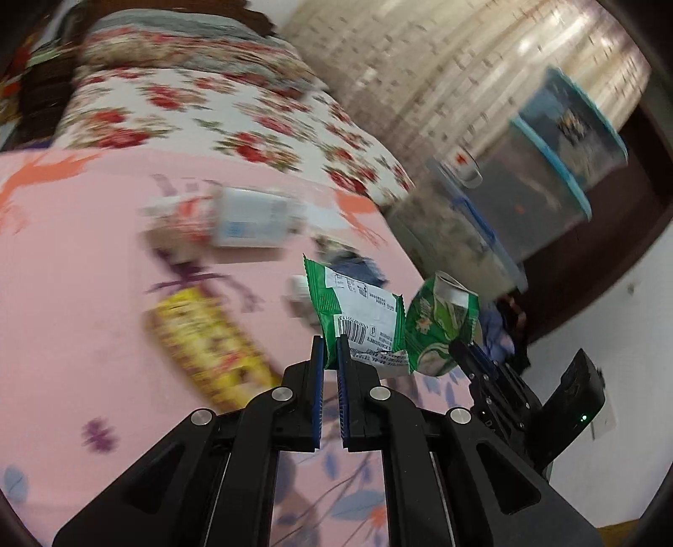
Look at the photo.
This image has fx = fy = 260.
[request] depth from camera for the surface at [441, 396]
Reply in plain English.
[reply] The scene depth at the surface at [441, 396] is 35 centimeters.
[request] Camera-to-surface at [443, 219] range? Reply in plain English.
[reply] In camera coordinates, the surface at [443, 219] has a depth of 67 centimeters.
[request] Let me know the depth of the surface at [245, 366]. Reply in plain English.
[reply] The z-distance from the camera to the surface at [245, 366] is 19 centimeters.
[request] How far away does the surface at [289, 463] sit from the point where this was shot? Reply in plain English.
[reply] Measured from the camera, the surface at [289, 463] is 18 centimeters away.
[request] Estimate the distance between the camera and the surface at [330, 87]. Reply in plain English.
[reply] From the viewpoint of this photo, the surface at [330, 87] is 140 centimeters away.
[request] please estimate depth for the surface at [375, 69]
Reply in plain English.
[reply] The camera sees the surface at [375, 69] at a depth of 118 centimeters.
